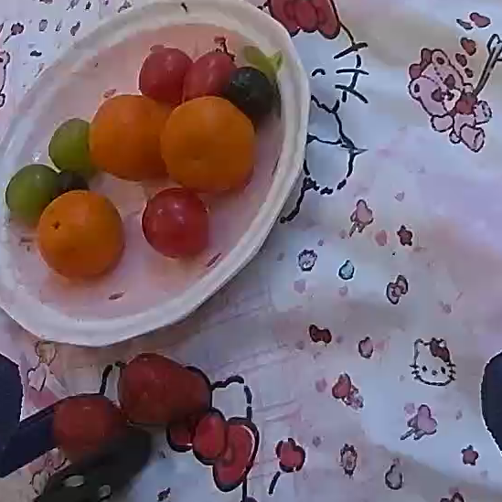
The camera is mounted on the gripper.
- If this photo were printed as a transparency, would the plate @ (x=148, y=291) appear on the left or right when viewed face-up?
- Left.
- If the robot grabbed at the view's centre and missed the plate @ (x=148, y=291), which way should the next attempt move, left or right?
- Left.
